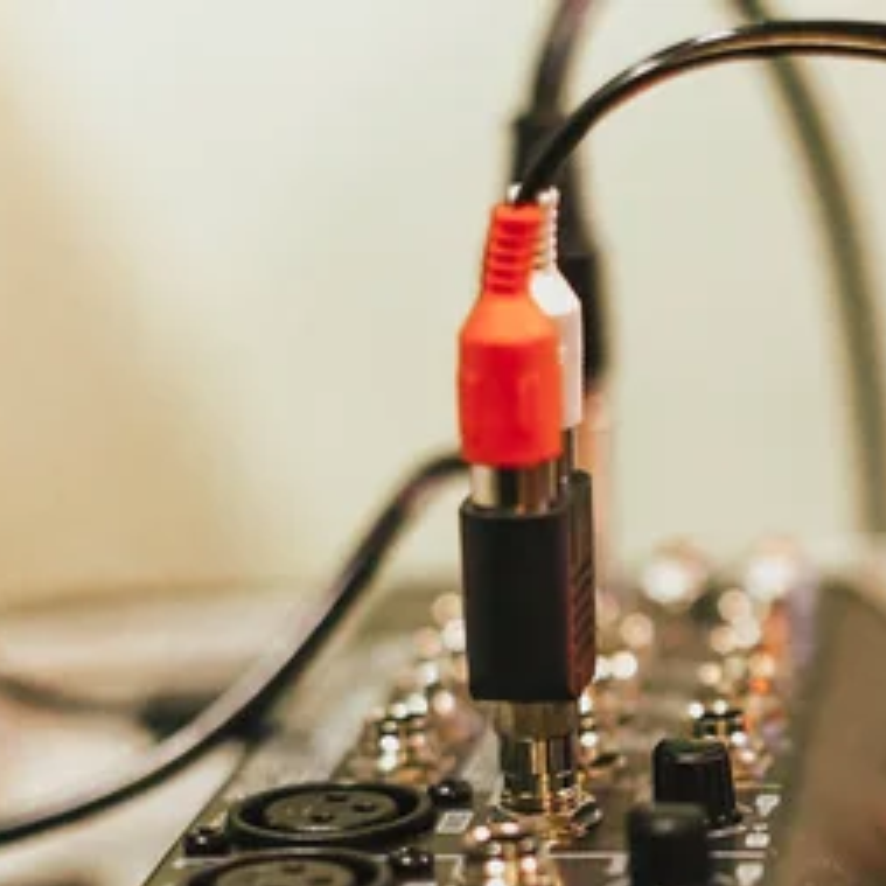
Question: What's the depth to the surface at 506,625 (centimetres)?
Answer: 37.8 cm.

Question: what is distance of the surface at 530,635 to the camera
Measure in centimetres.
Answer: 37.8 cm.

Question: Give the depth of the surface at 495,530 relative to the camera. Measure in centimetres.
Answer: 37.5 cm.

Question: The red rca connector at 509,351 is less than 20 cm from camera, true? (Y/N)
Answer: N.

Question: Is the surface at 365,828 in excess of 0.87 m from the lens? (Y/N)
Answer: N.

